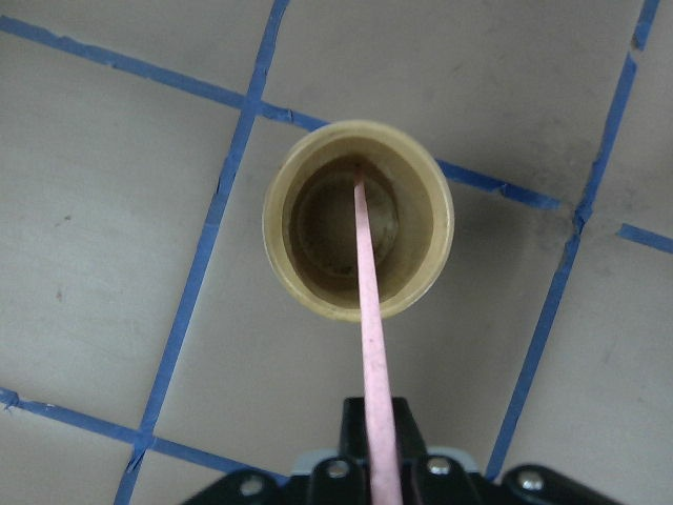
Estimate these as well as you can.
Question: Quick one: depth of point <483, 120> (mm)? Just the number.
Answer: 330

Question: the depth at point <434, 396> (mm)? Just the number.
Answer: 336

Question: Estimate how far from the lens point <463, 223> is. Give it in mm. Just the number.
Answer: 332

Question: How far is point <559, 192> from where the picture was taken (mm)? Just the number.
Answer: 333

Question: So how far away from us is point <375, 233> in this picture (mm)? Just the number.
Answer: 321

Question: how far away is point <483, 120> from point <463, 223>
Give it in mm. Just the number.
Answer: 71

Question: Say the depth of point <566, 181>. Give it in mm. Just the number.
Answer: 333

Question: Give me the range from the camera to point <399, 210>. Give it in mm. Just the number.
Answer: 310

